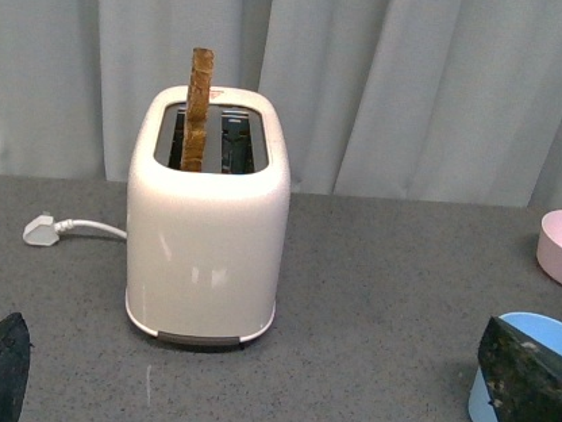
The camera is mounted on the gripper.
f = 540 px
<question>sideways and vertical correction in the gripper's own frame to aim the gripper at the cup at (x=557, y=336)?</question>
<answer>Shift 0.260 m to the right and 0.202 m down.</answer>
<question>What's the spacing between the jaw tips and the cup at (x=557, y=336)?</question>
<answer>0.403 m away.</answer>
